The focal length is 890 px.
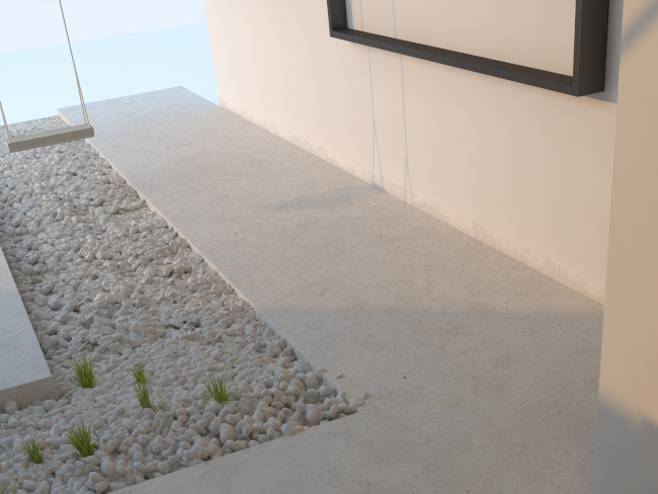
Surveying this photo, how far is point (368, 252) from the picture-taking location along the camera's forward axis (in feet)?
13.1

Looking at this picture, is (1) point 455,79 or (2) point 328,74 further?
(2) point 328,74

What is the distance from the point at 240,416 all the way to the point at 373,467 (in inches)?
21.3

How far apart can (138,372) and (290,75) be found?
116 inches

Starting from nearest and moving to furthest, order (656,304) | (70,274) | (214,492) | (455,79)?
(656,304) < (214,492) < (455,79) < (70,274)

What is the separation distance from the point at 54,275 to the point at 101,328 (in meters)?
0.87

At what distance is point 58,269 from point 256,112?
2.49 m

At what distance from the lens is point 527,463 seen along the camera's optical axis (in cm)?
241

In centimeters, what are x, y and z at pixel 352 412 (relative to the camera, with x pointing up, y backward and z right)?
(-52, -278, 8)

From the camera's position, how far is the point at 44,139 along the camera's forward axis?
4.96 meters

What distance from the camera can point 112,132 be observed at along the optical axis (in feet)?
21.9

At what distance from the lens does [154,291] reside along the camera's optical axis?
386 cm

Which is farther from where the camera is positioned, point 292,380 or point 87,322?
point 87,322

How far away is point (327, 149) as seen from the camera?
5.35m

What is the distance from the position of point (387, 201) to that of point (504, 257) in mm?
968

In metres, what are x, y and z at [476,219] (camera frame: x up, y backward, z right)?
(0.12, -3.98, 0.64)

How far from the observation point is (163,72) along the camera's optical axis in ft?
42.5

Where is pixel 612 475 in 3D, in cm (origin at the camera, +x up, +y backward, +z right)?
(-53, -204, 67)

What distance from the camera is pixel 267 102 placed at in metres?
6.11

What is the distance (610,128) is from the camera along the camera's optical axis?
3.07 metres

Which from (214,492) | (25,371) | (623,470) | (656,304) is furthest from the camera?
(25,371)

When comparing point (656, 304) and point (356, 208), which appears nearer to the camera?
point (656, 304)

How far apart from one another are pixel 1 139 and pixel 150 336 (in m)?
4.08
